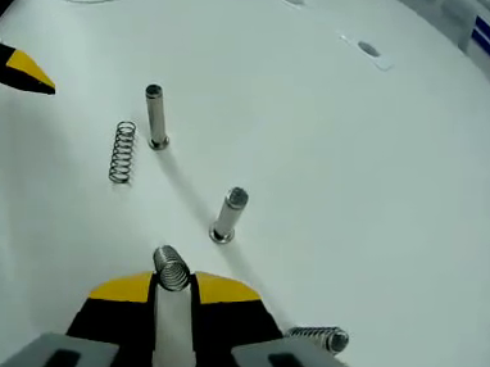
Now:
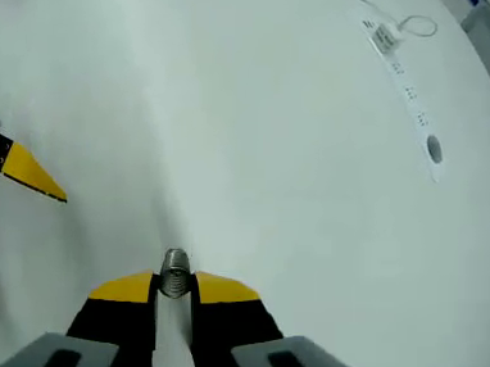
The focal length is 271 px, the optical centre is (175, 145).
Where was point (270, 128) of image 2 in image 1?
[211, 52]
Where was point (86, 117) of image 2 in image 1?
[64, 76]
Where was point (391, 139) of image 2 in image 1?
[321, 45]
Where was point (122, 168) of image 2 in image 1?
[99, 96]
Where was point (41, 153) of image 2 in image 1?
[29, 106]
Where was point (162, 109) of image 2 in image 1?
[124, 58]
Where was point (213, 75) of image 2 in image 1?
[158, 34]
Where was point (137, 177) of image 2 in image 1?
[113, 98]
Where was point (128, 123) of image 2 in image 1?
[99, 71]
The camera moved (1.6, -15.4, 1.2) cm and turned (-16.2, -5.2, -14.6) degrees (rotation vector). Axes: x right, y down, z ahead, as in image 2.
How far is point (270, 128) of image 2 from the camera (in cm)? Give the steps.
Same point in image 1: (211, 52)
Lens distortion: too large to triangulate
Depth by eye ~ 24.4 cm
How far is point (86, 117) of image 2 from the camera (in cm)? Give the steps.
Same point in image 1: (64, 76)
Lens distortion: too large to triangulate
Depth by eye ~ 24.3 cm
